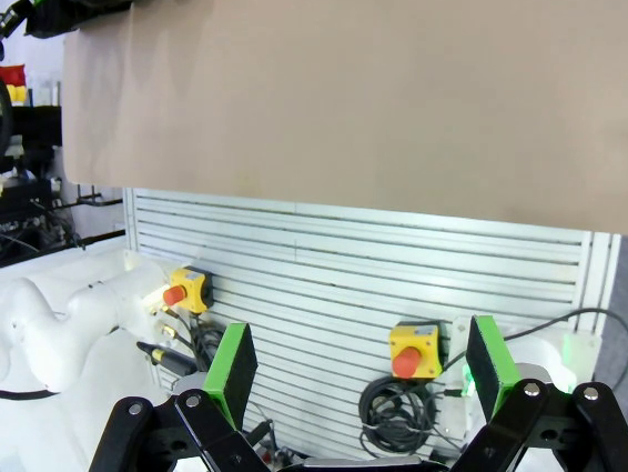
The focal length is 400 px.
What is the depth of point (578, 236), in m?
0.517
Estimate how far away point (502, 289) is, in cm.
57.4
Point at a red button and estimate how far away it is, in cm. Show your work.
Position in the image: (405, 363)
Edges: (395, 375), (419, 351)
Size in pixels = √((419 - 395)² + (375 - 351)²) = 34 px
Real size ≈ 5.0 cm
Depth = focal length · real size / size in pixels = 400 · 5.0 / 34 = 58.8 cm
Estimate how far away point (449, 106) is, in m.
0.430
